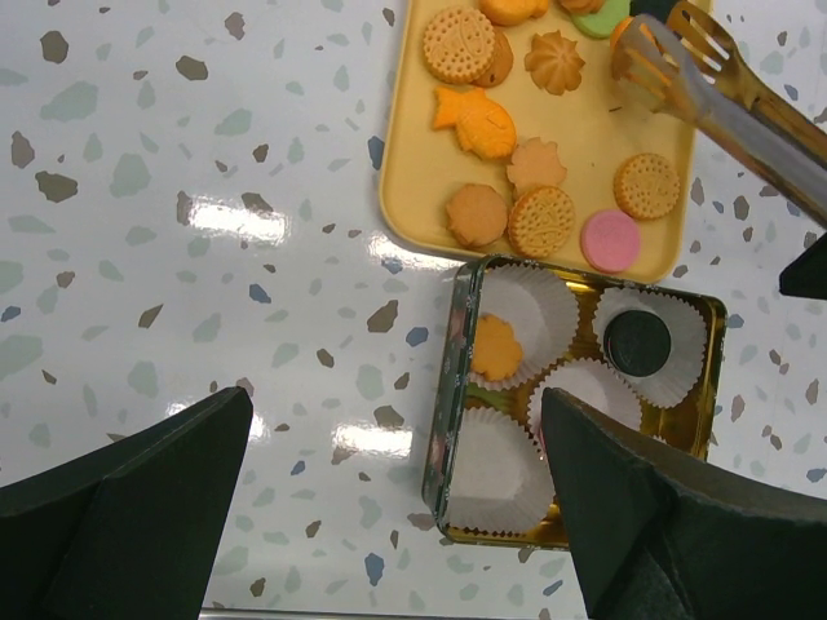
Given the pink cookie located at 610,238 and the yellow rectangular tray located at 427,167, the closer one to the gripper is the yellow rectangular tray.
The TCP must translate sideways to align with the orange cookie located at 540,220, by 87 mm right.
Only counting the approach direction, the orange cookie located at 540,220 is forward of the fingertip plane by 185 mm.
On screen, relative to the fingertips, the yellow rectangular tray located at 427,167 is higher.
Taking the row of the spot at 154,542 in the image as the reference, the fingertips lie above it.
